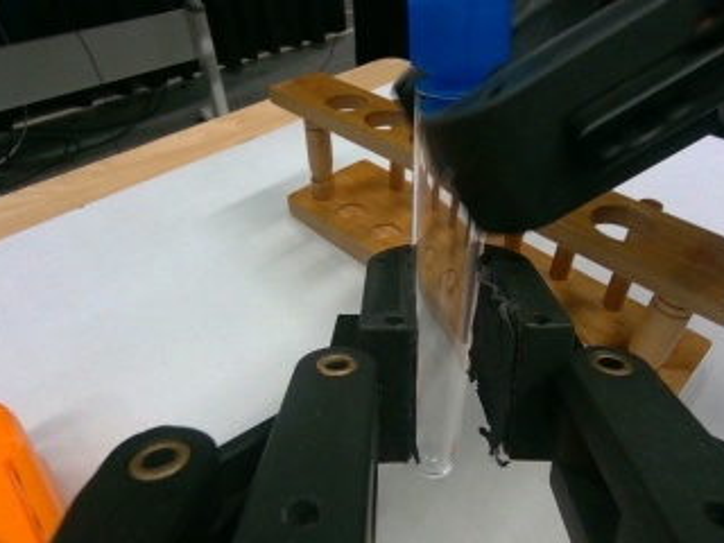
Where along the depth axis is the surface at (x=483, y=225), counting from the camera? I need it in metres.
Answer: 0.074 metres
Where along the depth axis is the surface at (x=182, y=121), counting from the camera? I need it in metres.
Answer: 1.891 metres
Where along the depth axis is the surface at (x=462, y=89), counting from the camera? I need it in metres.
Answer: 0.066 metres
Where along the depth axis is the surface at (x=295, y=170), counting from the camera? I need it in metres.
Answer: 0.372 metres
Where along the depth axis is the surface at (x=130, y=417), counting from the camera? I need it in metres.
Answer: 0.222 metres
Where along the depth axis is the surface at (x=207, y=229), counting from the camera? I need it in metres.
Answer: 0.322 metres
